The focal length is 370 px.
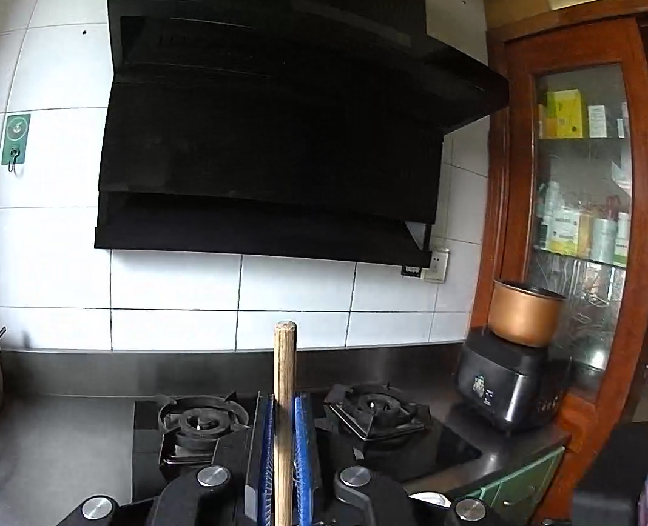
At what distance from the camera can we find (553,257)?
1083mm

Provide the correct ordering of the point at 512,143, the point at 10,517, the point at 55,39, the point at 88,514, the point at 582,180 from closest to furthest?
the point at 88,514 → the point at 10,517 → the point at 55,39 → the point at 582,180 → the point at 512,143

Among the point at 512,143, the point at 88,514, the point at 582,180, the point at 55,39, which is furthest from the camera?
the point at 512,143

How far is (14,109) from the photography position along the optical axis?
2.096 feet

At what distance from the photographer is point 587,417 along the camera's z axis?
2.728ft

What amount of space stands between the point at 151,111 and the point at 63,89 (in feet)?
0.93

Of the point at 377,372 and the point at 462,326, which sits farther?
the point at 462,326

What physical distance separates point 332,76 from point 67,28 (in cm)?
71.1

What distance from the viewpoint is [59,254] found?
74.3 centimetres

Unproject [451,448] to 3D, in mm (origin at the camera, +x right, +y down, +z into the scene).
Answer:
(316, 428, 777)

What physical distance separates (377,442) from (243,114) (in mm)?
809

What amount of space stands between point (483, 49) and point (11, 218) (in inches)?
64.70

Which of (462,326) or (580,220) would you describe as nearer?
(580,220)

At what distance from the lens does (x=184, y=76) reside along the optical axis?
71.6cm

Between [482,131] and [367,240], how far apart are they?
0.69 metres

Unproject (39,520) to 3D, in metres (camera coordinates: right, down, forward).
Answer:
(-0.437, 0.390, 0.345)

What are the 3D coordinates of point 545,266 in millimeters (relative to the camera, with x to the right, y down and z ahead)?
(753, -9, 1110)

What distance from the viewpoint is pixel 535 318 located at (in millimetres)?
853

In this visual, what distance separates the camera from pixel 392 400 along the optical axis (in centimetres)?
90.6

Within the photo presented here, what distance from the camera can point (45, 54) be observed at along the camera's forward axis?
0.65m

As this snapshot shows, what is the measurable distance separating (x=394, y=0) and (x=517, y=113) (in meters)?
0.73

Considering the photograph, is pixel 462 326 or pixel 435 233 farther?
pixel 462 326

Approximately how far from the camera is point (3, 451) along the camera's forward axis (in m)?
0.46
